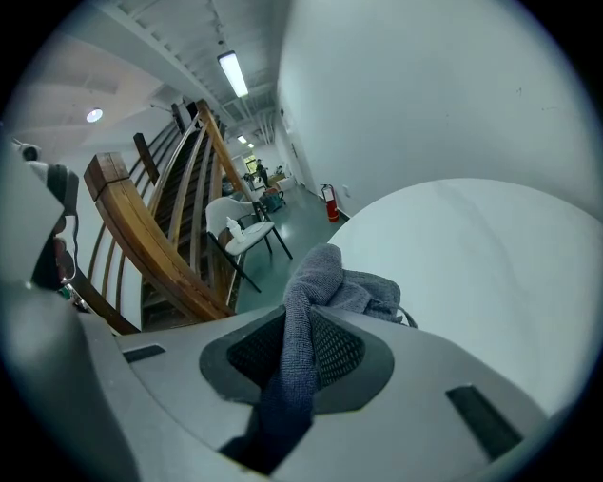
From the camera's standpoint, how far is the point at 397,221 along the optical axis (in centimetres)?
18.5

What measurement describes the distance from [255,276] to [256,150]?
3.803 meters

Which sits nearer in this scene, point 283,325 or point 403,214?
point 283,325

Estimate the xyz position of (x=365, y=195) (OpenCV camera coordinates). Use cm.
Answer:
(49.3, -35.0, 101.9)

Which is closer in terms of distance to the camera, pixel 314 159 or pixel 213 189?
pixel 213 189

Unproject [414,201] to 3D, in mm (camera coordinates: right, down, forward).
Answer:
(198, -70, 209)

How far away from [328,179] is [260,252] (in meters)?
1.244

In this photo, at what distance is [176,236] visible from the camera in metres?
0.680

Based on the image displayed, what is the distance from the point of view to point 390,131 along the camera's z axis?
508 mm

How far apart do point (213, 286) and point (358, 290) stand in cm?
118.7

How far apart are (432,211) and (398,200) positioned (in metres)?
0.067

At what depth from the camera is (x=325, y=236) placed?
1594 millimetres

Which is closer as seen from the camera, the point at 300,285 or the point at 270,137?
the point at 300,285

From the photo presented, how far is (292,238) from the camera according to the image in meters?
1.795

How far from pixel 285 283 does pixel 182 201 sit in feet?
3.377

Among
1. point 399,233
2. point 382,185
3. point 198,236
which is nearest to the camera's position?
point 399,233

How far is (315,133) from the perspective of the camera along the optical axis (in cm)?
136.4

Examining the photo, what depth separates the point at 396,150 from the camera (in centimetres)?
53.8

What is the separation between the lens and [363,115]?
60.4 cm

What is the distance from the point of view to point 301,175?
3.175 m

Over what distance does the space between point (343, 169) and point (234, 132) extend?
3905mm

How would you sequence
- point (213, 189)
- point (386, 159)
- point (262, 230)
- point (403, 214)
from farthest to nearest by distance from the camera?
point (213, 189)
point (262, 230)
point (386, 159)
point (403, 214)

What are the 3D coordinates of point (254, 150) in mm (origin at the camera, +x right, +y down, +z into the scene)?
(-1354, -2608, 3618)
